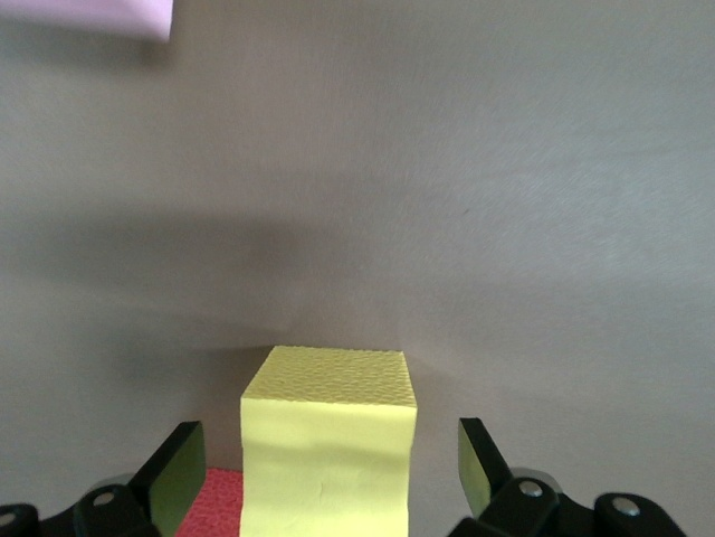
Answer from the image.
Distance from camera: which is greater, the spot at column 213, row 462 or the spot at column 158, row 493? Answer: The spot at column 213, row 462
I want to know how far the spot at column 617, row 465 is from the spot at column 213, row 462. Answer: 19.8 centimetres
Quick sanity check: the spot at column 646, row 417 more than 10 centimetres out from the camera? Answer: Yes
